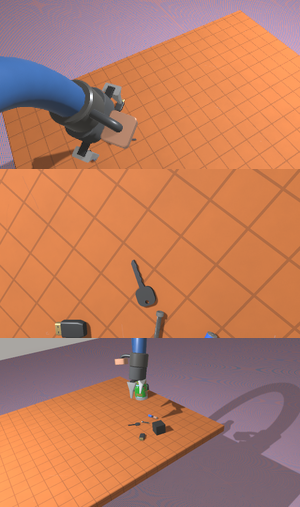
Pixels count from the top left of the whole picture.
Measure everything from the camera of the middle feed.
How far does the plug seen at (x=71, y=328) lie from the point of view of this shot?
About 26 cm.
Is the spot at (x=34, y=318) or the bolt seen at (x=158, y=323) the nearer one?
The bolt seen at (x=158, y=323).
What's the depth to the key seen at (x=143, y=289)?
About 24 cm.
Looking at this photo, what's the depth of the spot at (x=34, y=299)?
About 28 cm.
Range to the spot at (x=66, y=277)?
About 27 cm.
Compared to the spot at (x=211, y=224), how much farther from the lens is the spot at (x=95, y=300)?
About 4 cm.
